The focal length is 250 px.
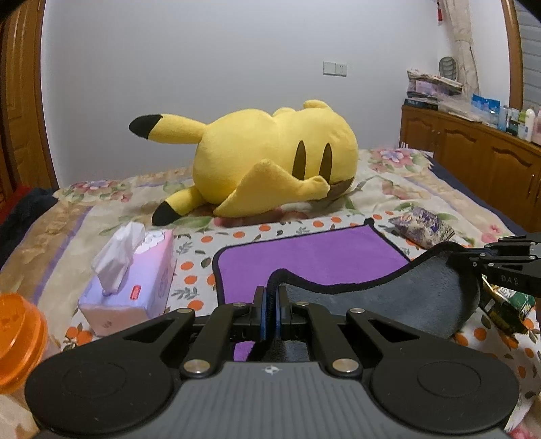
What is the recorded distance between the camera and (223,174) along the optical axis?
1.554ft

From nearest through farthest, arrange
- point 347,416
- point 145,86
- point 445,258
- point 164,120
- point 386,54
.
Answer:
1. point 347,416
2. point 445,258
3. point 164,120
4. point 145,86
5. point 386,54

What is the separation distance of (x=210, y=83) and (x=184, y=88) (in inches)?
6.40

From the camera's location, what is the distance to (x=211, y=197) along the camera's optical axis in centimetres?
52.7

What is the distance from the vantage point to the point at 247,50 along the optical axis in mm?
1205

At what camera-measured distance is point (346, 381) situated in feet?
0.174

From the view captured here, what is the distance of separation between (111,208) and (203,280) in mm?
422

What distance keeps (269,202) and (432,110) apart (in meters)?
1.544

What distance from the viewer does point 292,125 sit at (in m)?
0.521

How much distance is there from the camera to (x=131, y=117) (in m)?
1.247

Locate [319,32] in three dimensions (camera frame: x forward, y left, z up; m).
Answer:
(1.209, -0.295, 1.290)

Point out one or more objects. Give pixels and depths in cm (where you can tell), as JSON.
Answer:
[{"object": "green packet", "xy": [504, 304]}, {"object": "pink tissue box", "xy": [135, 287], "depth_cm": 23.6}, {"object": "orange-lidded jar", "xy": [17, 337]}, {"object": "wooden cabinet", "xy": [473, 158], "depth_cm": 105.5}, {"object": "yellow plush toy", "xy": [277, 165]}]

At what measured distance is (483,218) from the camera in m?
0.529

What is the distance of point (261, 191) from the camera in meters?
0.451

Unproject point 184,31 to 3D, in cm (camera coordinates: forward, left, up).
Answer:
(104.9, 52.3, 119.5)

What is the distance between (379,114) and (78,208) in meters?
1.859

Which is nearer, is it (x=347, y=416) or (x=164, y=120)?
(x=347, y=416)

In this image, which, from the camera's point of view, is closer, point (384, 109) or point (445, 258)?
point (445, 258)
